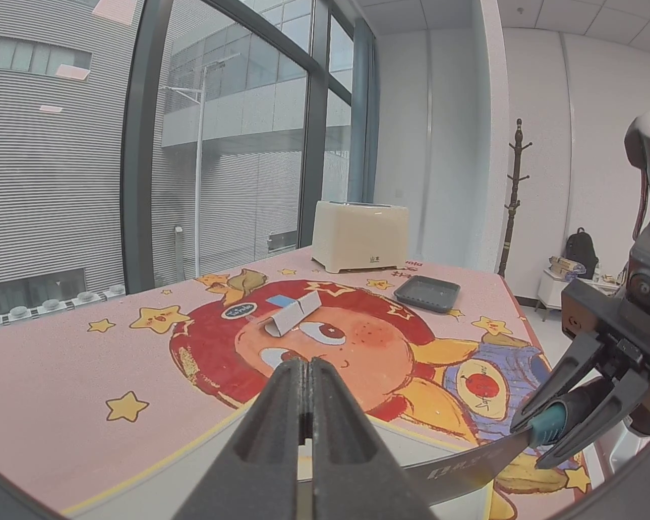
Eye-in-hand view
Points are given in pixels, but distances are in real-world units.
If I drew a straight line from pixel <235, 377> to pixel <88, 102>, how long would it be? 1141 millimeters.
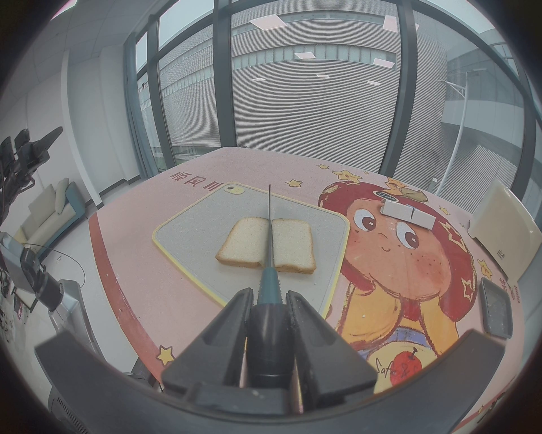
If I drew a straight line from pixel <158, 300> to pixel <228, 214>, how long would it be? 152 millimeters.
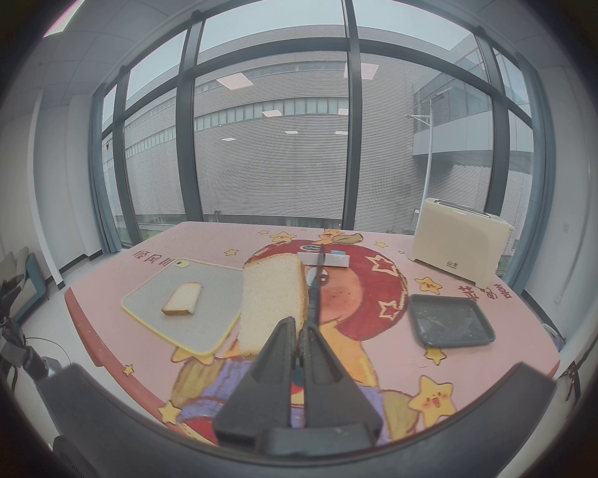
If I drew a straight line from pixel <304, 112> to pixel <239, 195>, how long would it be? 880 millimeters.
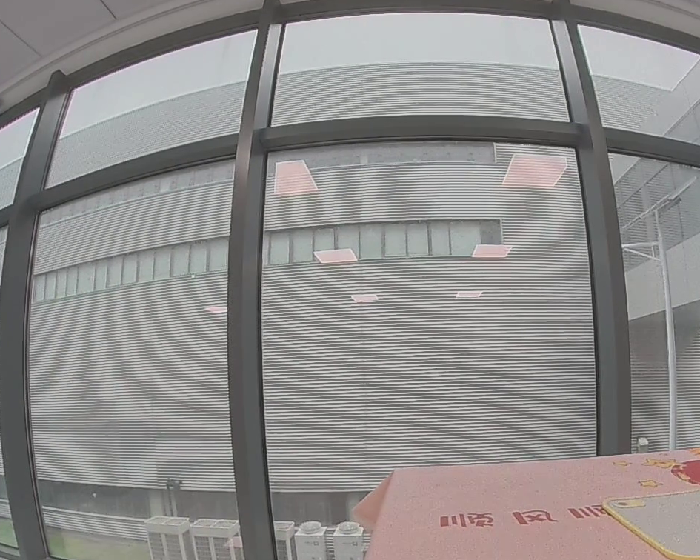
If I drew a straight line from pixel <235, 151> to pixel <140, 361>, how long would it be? 1020 millimeters.
